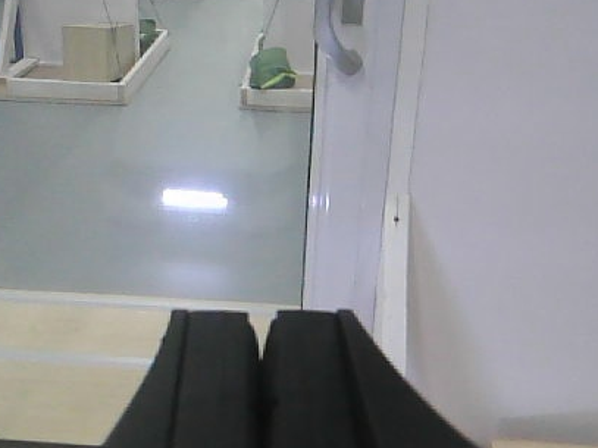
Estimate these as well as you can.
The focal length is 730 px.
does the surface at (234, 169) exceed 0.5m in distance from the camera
yes
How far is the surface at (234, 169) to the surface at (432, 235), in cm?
29.8cm
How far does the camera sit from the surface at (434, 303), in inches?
43.3in
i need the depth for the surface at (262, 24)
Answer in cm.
94.3cm
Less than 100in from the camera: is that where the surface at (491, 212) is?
yes
